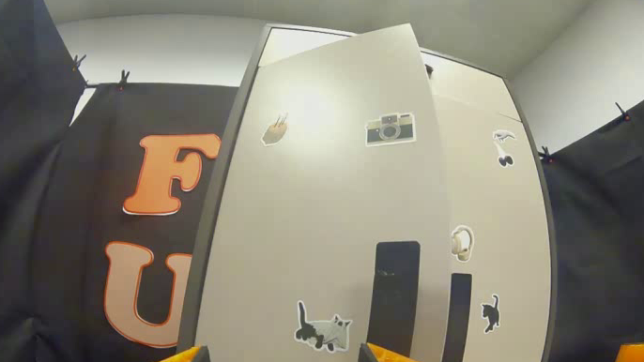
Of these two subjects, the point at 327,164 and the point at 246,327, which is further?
the point at 327,164

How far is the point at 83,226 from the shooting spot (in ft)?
2.235

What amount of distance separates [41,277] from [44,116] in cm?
54.8

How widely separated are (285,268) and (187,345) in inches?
5.83

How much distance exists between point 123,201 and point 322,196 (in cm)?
73.1

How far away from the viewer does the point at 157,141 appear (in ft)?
2.809

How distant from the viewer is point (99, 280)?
624mm

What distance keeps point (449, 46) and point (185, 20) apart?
1672 millimetres

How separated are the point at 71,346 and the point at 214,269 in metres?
0.750

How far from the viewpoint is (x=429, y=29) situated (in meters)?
1.543

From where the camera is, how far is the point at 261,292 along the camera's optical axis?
0.893 feet

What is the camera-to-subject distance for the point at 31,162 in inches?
21.47

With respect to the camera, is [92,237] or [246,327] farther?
[92,237]

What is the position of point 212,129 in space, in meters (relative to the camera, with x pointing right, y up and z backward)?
(-0.345, 0.193, -0.906)

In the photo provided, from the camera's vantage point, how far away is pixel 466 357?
28.1cm

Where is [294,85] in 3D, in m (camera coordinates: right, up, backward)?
(-0.035, 0.152, -0.400)

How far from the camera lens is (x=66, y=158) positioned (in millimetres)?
697

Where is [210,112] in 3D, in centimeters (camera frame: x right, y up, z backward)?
(-36.4, 27.1, -93.4)

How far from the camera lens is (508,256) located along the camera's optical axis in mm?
353

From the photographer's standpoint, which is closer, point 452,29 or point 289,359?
point 289,359

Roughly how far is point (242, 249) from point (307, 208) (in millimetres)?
86

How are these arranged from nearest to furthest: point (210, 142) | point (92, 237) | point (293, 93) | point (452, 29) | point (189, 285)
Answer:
point (189, 285) < point (293, 93) < point (92, 237) < point (210, 142) < point (452, 29)

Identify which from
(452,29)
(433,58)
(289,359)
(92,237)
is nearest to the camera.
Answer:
(289,359)
